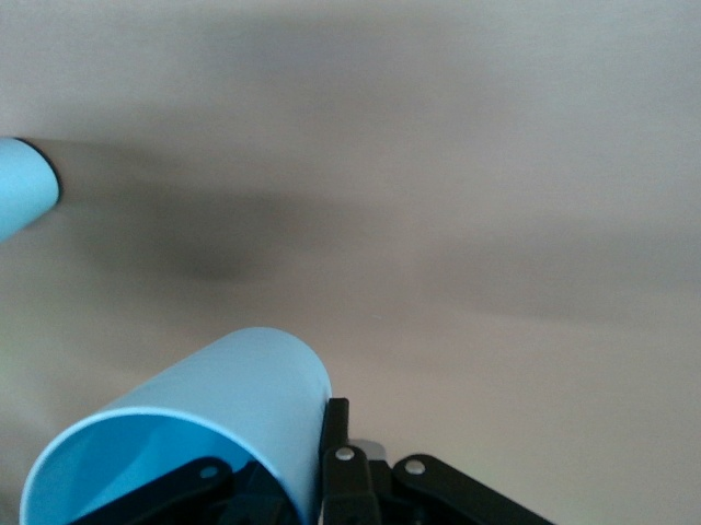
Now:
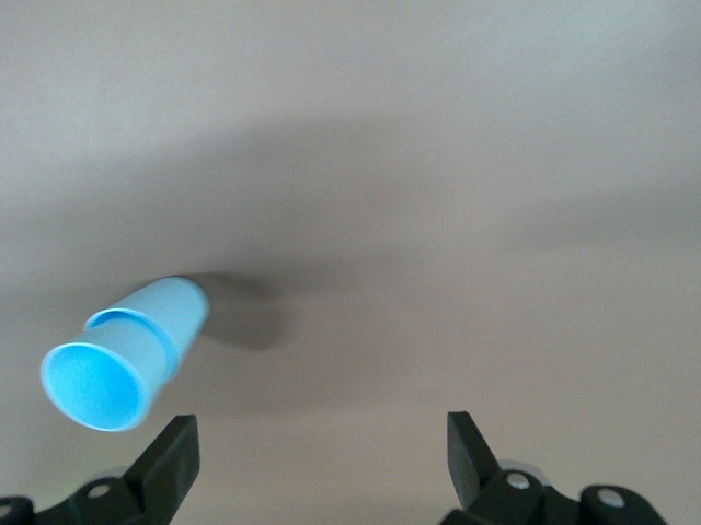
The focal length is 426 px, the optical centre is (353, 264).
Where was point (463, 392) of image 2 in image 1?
[358, 348]
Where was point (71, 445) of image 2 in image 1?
out of view
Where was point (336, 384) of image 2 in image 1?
[215, 311]
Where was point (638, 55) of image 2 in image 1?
out of view
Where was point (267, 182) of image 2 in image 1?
[136, 30]
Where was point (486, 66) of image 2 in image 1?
out of view
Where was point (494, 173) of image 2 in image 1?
[439, 81]
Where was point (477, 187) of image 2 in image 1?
[412, 97]
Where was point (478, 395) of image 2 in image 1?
[373, 355]
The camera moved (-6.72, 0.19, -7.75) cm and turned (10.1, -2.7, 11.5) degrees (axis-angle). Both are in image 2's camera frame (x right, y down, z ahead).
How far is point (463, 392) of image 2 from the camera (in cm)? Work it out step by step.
Match in image 1: (358, 348)
Lens distortion: small
Corrected for the turn = (358, 348) rotated by (-10.1, 2.7, -11.5) degrees = (404, 425)
Parallax in x = 404 - 463 = -59 px
Pixels from centre = 404 - 353 = 51 px
Depth = (focal length * move right - pixels from centre * move ahead) / parallax = (426 * (-6.72) - 51 * (-7.75)) / (-59) = (-2862.72 - (-395.25)) / (-59) = -2467.47 / (-59) = 41.8 cm
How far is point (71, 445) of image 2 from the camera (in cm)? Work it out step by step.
Match in image 1: out of view, so can't triangulate
Estimated depth: about 48.3 cm
